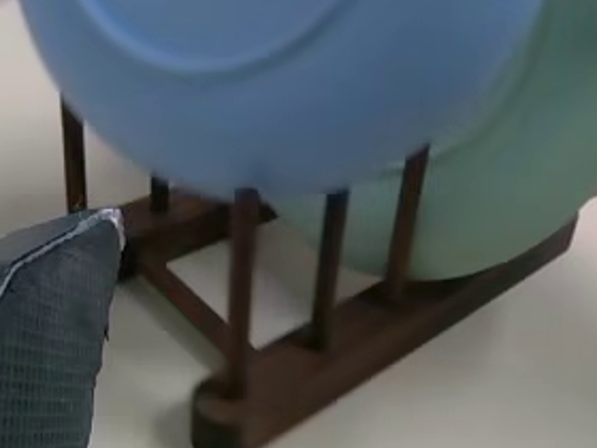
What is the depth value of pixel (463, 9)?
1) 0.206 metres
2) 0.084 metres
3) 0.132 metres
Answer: 1)
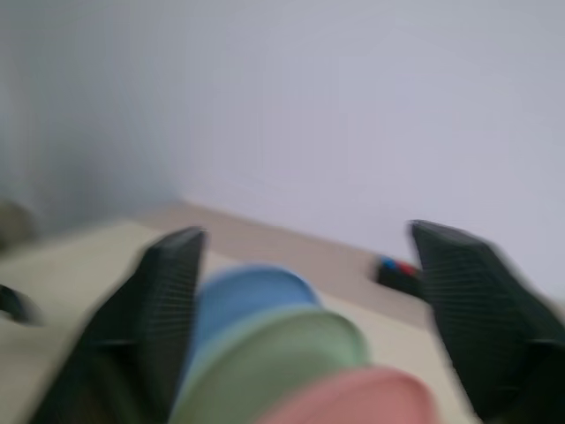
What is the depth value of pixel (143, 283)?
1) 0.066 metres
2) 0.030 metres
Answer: 1)
